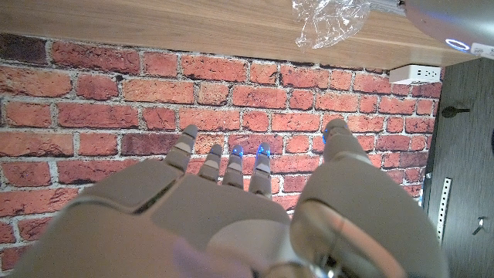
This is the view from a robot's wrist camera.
Find the true width of the power strip at pixel <414, 74>. Answer: 63 mm
how far away is the plastic wrap at pixel <333, 18> from the power strip at pixel <414, 74> Answer: 471 mm
What's the camera depth reading for the plastic wrap? Answer: 312 mm
